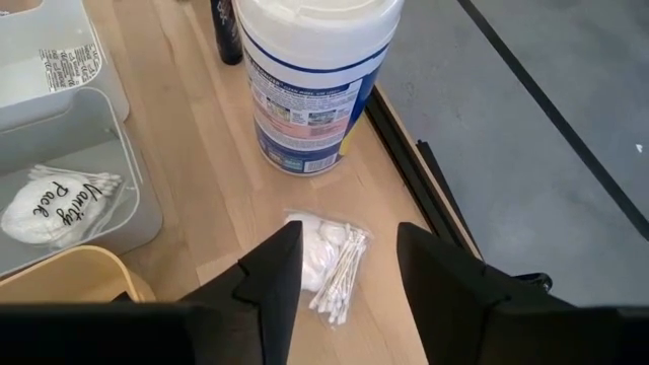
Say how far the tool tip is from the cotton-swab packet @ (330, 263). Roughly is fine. Approximately 212 millimeters
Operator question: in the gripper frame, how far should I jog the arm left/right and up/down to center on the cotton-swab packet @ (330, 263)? Left: 4 millimeters, then down: 126 millimeters
